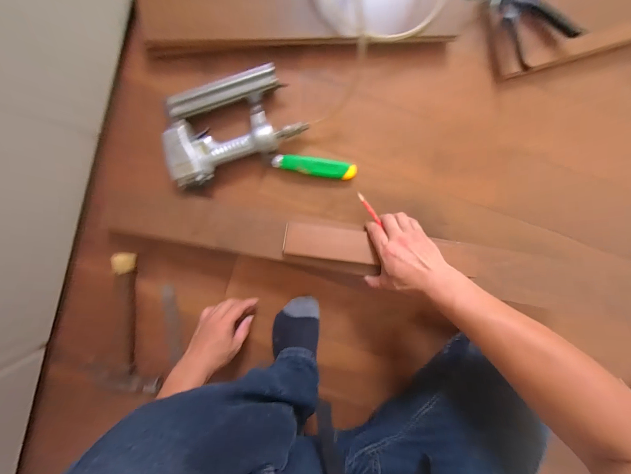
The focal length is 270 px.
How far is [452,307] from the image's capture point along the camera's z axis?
1.180ft

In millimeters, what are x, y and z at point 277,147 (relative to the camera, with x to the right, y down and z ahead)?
(-72, -173, 511)

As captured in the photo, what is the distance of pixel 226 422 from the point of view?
20.8cm

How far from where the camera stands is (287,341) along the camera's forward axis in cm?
54.6

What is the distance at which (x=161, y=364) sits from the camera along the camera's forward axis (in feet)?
1.827

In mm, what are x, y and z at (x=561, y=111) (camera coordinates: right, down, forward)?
(471, -240, 508)

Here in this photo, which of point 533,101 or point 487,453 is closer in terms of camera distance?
point 487,453

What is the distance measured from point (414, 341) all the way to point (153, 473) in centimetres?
55.7

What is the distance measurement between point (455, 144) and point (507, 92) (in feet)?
0.423

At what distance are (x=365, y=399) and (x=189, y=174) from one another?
58.4 centimetres

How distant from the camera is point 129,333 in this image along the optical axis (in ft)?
1.844

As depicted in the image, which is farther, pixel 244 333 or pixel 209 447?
pixel 244 333

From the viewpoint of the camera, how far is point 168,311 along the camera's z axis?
558 mm

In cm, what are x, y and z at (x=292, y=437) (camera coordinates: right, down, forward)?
(-2.4, 21.1, 28.2)

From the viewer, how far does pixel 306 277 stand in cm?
60.0

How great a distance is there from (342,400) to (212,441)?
1.532 feet

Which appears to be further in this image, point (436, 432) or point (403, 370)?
point (403, 370)

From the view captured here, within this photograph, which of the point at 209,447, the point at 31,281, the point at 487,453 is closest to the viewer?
the point at 209,447

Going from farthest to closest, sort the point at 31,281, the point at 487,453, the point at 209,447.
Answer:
the point at 31,281 → the point at 487,453 → the point at 209,447

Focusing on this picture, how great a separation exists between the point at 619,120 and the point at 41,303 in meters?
1.164

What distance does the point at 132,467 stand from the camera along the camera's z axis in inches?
5.88

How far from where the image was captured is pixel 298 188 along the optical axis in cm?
54.0

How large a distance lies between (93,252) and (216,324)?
30.2 cm
